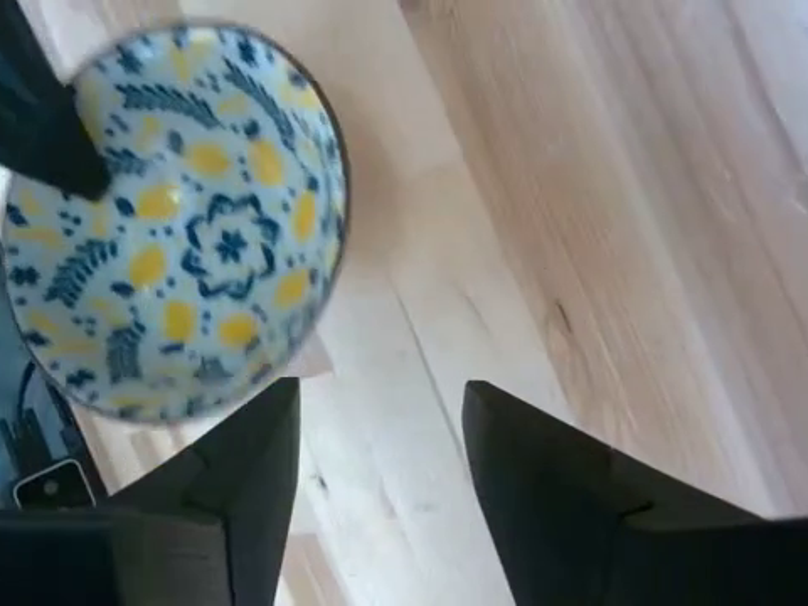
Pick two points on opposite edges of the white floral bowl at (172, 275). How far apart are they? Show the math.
Actual span ≈ 12.4 cm
Opposite edges: (73, 400), (285, 54)
Span in the image = √((285 - 73)² + (400 - 54)²) = 406 px
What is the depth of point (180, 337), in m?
0.195
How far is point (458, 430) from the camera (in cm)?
20.5
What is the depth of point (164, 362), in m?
0.189
